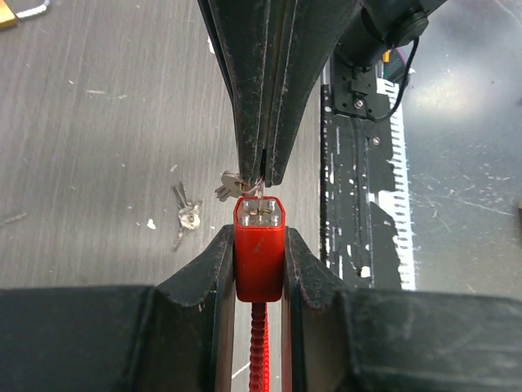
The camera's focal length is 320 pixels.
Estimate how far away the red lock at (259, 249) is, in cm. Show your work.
Real size: about 1.7 cm
Edges: (235, 249), (284, 249)
Size in the image = 284 - 235 = 49 px
Depth = focal length * real size / size in the image = 320 * 1.7 / 49 = 11.1 cm
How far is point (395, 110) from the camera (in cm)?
44.9
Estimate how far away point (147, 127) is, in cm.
34.7
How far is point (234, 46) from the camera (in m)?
0.08
